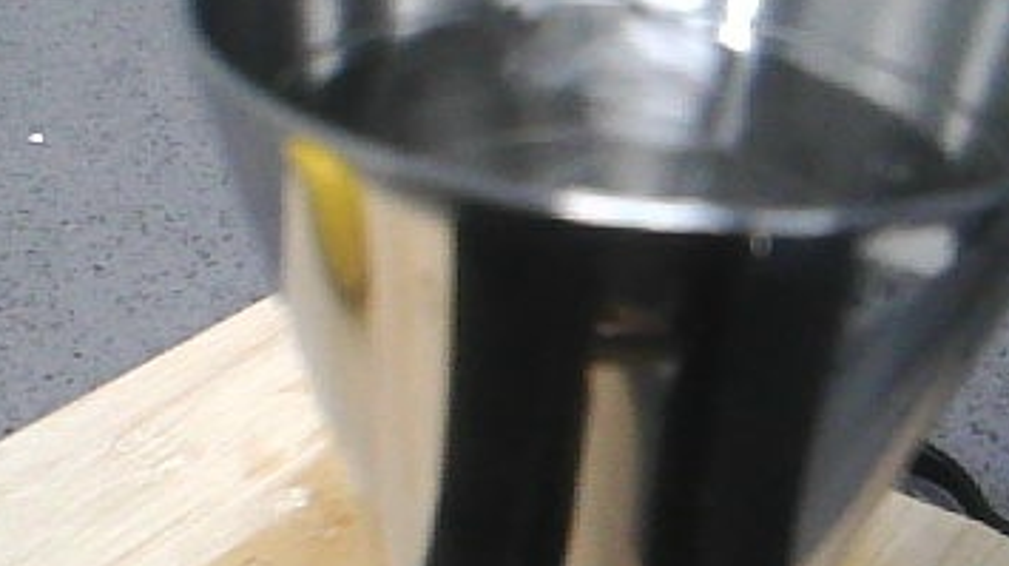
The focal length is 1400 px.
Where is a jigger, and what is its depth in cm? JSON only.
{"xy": [652, 217], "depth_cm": 5.5}
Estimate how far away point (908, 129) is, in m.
0.099
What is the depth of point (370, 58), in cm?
9.9
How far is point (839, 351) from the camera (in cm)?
6.1
